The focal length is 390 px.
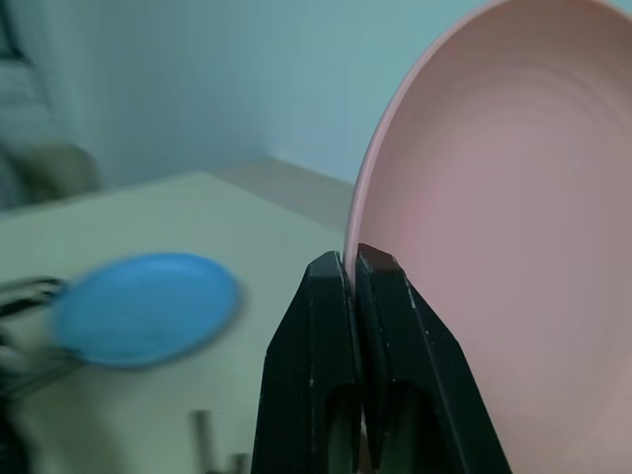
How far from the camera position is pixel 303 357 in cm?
6.4

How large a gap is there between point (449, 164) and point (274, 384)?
9.3 cm

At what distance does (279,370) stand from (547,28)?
13.3cm

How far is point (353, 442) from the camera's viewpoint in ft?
0.21

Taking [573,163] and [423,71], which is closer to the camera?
[423,71]

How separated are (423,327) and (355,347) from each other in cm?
1.2

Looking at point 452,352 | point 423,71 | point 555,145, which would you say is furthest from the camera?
point 555,145

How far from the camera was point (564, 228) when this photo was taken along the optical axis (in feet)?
0.47

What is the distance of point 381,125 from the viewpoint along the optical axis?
0.09 meters

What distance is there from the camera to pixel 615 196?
0.503ft

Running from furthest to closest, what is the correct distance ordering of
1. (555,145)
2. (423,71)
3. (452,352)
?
(555,145), (423,71), (452,352)

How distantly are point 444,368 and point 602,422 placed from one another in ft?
0.46

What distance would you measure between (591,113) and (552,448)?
5.00 inches

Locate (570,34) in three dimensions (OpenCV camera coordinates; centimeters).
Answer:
(8.6, -6.7, 12.8)

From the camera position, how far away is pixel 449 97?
11.7cm

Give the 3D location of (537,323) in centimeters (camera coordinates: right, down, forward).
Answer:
(8.2, 3.2, 14.1)

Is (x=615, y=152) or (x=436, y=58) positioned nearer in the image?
(x=436, y=58)

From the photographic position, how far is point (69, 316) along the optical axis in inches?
15.80

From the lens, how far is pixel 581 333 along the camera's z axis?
0.15m

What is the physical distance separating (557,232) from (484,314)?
1.77 inches

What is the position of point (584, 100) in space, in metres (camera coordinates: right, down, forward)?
(0.101, -0.050, 0.143)

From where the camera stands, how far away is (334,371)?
60 millimetres
